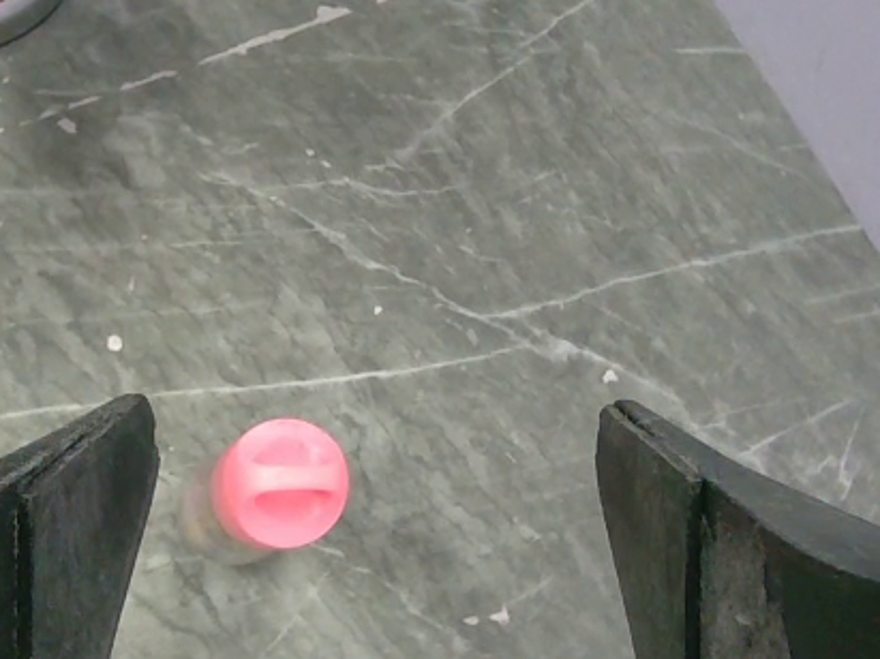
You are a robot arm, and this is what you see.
distance, fingertips to the small pink-capped bottle = 0.127 m
